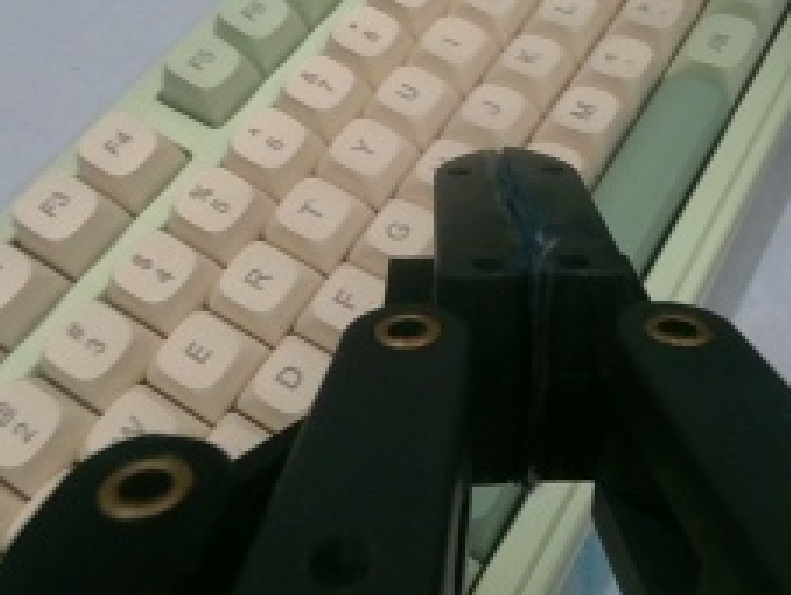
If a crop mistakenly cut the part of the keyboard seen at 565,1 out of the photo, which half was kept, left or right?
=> left
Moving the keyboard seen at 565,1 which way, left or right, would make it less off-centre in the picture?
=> left
